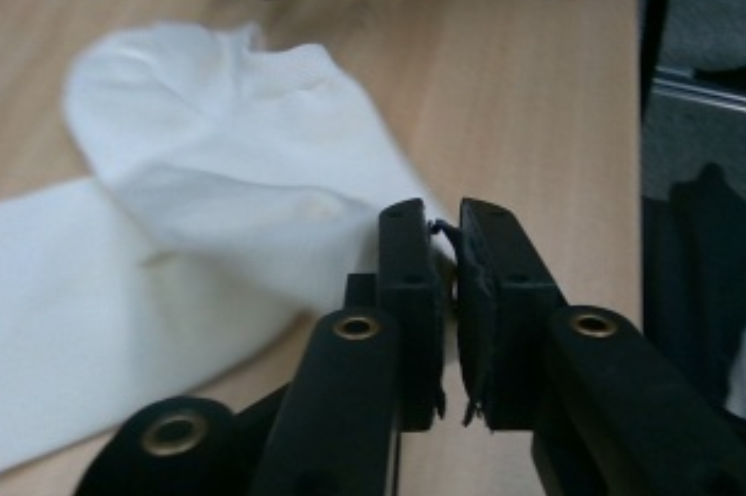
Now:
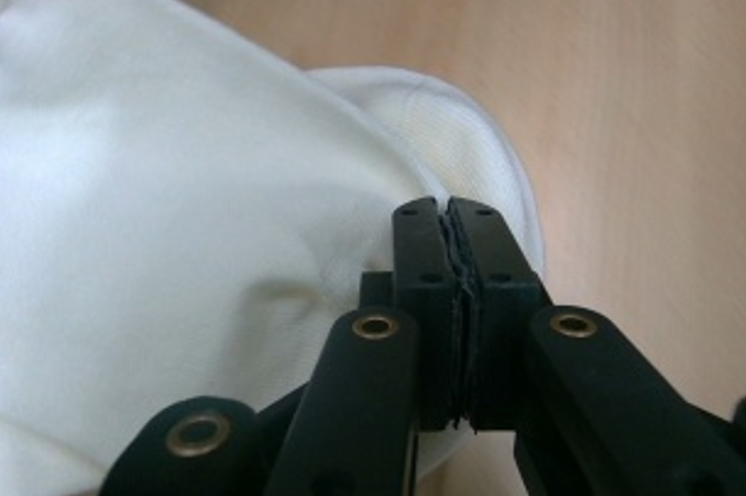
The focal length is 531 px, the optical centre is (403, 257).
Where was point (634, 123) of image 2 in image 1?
hidden
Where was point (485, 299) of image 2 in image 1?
on the gripper
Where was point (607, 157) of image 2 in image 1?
hidden
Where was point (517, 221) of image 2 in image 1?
hidden
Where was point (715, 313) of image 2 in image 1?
hidden
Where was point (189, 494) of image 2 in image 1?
on the gripper
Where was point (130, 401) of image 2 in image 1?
out of view
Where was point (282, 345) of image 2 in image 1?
hidden
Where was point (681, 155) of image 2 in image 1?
hidden
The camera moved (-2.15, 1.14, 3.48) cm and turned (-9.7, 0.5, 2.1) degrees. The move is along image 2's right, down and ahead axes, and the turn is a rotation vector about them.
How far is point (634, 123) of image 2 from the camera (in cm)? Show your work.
In image 1: hidden, so can't triangulate
Depth ~ 13.0 cm
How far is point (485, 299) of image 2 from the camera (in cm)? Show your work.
In image 1: it moves with the camera, so can't triangulate
Depth ~ 7.8 cm
